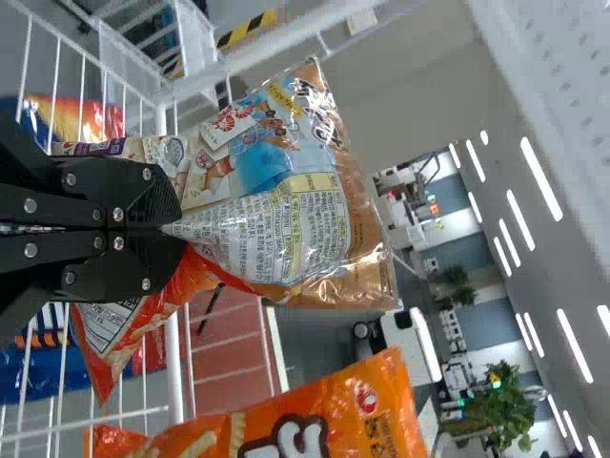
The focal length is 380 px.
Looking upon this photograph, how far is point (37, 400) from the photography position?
28.7cm

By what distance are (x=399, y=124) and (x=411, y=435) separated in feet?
5.436

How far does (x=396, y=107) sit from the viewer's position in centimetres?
163.3

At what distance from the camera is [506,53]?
290 millimetres

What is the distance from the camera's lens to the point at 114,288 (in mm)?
124

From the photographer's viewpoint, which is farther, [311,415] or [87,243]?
[311,415]

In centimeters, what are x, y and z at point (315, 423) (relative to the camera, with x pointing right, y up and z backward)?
(0.4, -12.0, -22.7)

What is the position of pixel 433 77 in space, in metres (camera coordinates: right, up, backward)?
(0.502, 0.605, -1.514)

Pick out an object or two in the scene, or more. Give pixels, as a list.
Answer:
- snack bag (257, 191)

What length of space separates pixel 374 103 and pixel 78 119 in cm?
139.7

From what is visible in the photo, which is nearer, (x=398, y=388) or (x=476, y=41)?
(x=398, y=388)

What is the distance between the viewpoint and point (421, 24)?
145.5cm

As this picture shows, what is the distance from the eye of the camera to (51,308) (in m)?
0.307

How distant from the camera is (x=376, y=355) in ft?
0.833

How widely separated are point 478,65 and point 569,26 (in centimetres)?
139.7

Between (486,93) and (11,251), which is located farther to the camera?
(486,93)

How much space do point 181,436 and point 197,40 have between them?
1750mm

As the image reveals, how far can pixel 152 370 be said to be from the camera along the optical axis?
13.22 inches
